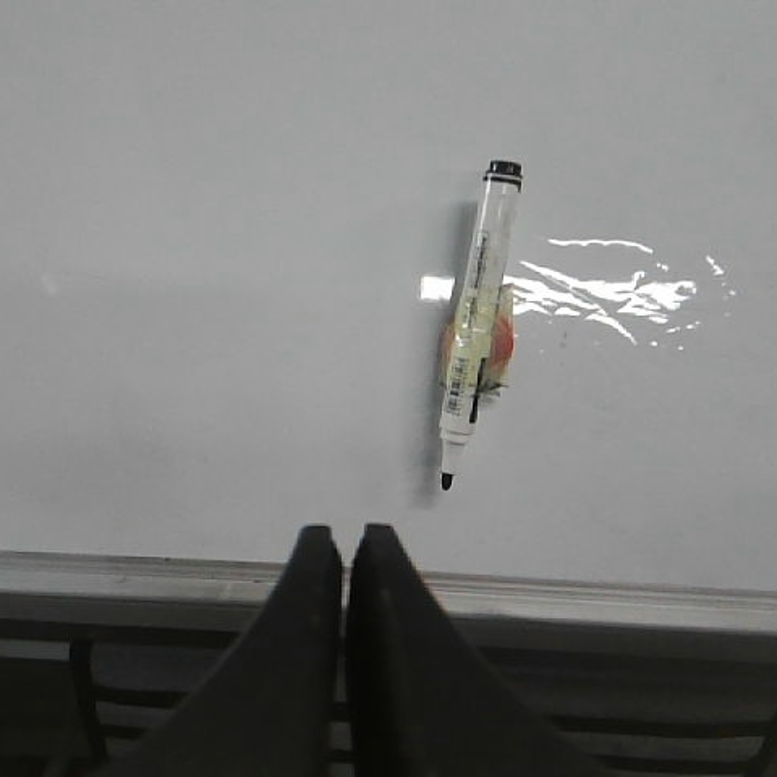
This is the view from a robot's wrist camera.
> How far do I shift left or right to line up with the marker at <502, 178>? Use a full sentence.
In the left-right direction, the marker at <502, 178> is displaced from the claw by 6.6cm right.
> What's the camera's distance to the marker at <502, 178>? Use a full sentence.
Looking through the camera, the marker at <502, 178> is about 32.2cm away.
